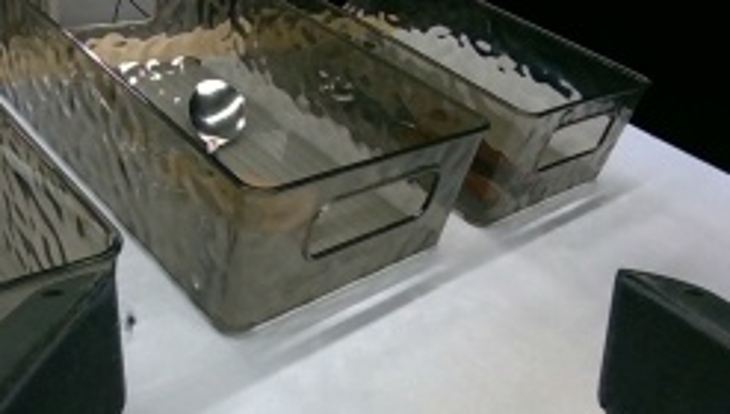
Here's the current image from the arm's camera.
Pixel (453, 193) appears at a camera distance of 34.0cm.
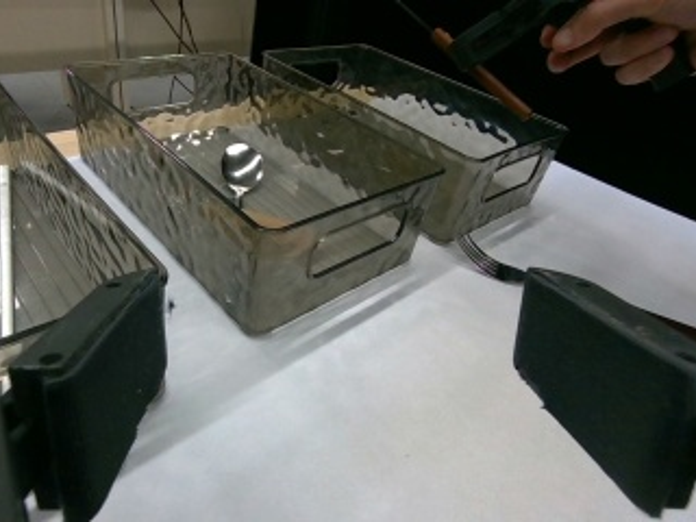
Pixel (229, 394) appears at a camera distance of 23.5cm.
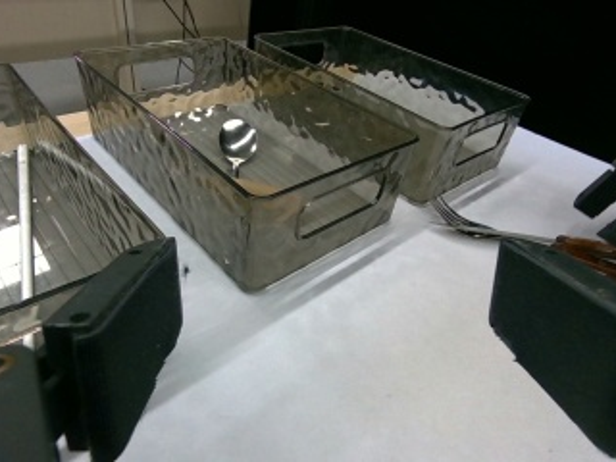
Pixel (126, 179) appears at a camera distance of 34.7cm.
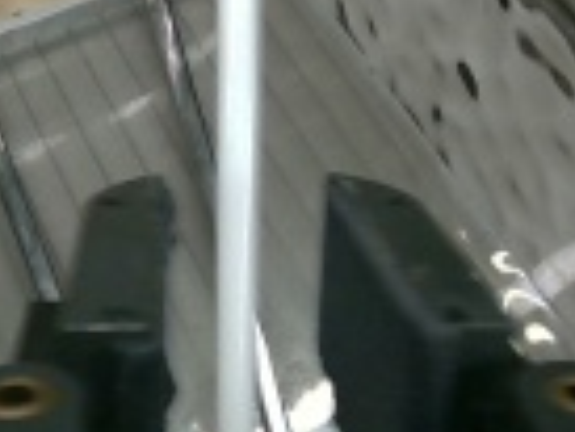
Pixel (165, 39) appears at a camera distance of 25.7cm.
